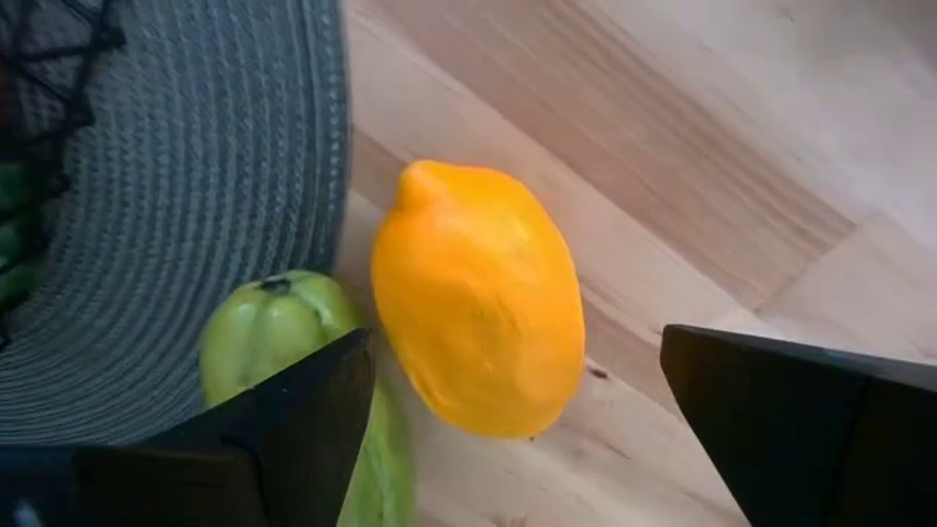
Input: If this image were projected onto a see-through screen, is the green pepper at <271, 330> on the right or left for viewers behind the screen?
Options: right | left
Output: right
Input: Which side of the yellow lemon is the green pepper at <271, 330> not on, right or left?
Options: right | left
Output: right
